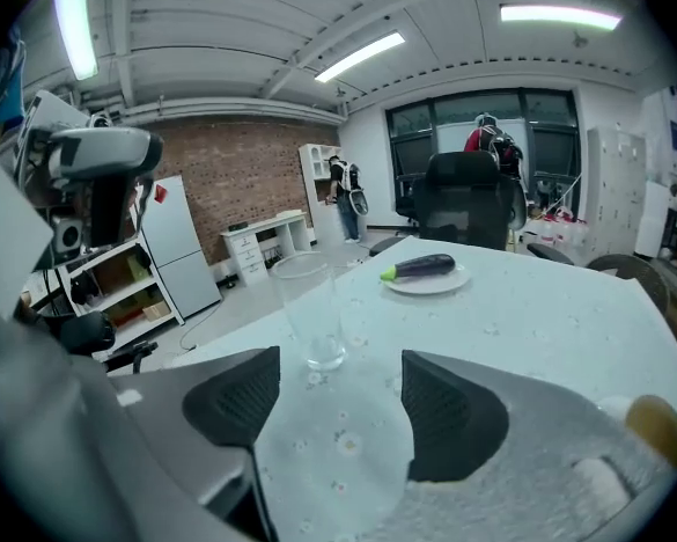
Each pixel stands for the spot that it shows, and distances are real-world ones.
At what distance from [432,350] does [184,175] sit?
2.963m

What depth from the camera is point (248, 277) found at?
2194mm

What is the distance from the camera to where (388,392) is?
0.504ft

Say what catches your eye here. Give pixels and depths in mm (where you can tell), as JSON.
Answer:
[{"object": "eggplant", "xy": [427, 265], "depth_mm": 317}, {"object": "clear empty glass", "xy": [310, 310]}]

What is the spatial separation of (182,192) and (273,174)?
1620mm

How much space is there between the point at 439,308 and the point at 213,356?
35.2cm

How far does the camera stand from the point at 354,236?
317.6 centimetres

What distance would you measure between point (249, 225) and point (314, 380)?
2610 millimetres

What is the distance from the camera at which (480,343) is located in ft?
0.569

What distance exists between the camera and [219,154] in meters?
1.943

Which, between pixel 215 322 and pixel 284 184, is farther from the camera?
pixel 284 184

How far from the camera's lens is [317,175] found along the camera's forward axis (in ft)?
9.825

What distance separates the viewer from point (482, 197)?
25.09 inches

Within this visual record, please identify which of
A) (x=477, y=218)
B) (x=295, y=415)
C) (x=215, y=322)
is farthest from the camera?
(x=215, y=322)

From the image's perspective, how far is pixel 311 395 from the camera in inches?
6.38

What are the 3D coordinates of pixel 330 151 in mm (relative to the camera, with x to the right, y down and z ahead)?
(-162, -2375, 3058)

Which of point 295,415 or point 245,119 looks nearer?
point 295,415

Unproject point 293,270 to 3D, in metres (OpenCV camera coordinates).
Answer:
(-0.043, 0.000, 0.162)
